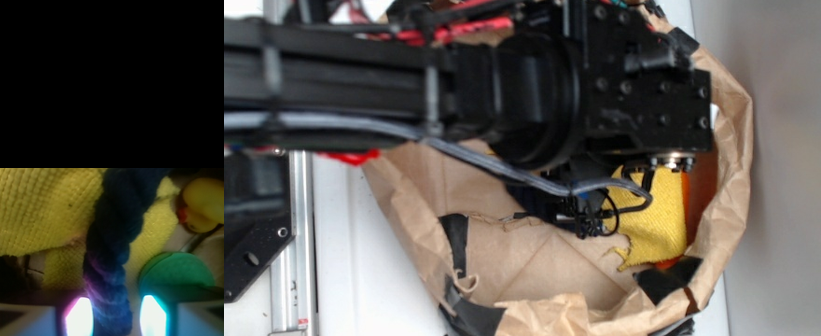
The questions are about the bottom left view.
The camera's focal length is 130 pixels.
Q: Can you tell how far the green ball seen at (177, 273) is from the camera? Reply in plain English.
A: In this image, the depth of the green ball seen at (177, 273) is roughly 6.8 cm.
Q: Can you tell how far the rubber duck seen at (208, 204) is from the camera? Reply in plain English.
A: In this image, the depth of the rubber duck seen at (208, 204) is roughly 6.8 cm.
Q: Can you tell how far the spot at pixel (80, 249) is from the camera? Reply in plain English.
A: In this image, the depth of the spot at pixel (80, 249) is roughly 6.8 cm.
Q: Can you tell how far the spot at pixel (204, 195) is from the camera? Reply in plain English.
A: In this image, the depth of the spot at pixel (204, 195) is roughly 6.8 cm.
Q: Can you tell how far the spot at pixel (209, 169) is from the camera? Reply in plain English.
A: In this image, the depth of the spot at pixel (209, 169) is roughly 7.6 cm.
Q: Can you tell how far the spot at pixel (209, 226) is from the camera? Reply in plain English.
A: In this image, the depth of the spot at pixel (209, 226) is roughly 7.6 cm.
